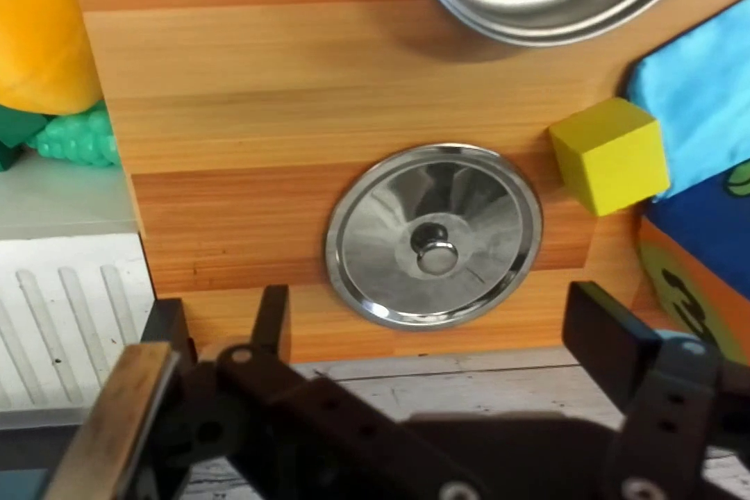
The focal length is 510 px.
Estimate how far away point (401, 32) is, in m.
0.178
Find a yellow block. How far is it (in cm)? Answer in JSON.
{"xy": [610, 156], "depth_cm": 18.0}
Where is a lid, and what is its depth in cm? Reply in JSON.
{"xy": [433, 236], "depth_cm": 21.8}
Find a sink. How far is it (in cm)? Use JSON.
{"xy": [17, 201], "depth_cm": 23.9}
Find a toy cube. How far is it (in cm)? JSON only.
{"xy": [732, 236], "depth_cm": 17.9}
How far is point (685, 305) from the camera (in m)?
0.214
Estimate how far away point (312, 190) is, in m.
0.207
